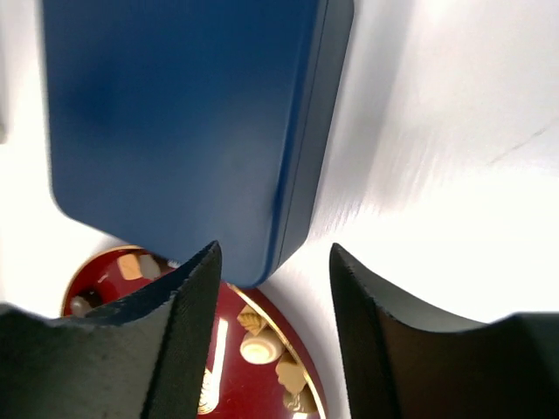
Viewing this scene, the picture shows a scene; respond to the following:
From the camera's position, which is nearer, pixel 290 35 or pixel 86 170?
pixel 290 35

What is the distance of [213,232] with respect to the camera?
0.632 ft

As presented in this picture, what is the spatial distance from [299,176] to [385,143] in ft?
0.204

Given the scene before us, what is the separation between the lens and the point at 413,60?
0.191 m

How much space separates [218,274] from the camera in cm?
14.1

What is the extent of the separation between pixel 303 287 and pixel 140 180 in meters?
0.137

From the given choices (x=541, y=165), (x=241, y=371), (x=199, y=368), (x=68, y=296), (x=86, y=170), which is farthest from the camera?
(x=68, y=296)

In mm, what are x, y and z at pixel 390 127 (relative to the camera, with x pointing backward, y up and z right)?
(-204, 49, 66)

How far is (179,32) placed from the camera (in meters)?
0.171

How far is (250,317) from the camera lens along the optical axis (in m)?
0.260

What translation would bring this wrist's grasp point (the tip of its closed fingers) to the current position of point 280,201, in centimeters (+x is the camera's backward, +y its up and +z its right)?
(-2.5, 2.2, 0.3)

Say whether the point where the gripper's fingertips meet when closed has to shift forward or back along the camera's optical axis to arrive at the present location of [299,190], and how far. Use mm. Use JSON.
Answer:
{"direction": "forward", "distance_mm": 44}

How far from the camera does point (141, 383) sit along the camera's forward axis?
2.59 inches

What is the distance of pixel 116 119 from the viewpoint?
0.202m

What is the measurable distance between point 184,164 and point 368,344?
0.463ft

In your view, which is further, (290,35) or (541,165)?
(541,165)

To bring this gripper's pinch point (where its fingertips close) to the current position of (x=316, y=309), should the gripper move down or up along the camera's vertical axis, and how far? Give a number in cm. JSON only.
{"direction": "down", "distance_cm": 5.7}

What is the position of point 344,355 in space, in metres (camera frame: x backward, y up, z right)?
(-0.115, -0.049, 0.021)

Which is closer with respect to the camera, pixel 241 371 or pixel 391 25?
pixel 391 25

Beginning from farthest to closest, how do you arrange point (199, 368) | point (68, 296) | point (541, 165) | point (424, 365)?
point (68, 296) > point (541, 165) > point (199, 368) > point (424, 365)

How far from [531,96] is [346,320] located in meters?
0.156

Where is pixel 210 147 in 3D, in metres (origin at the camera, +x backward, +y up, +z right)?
(-0.180, 0.032, -0.037)

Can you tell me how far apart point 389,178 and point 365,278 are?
0.125 meters

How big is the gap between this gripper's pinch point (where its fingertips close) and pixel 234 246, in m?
0.046

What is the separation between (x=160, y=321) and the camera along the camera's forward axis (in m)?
0.074

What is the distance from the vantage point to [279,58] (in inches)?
6.08

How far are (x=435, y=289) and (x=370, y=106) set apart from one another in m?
0.122
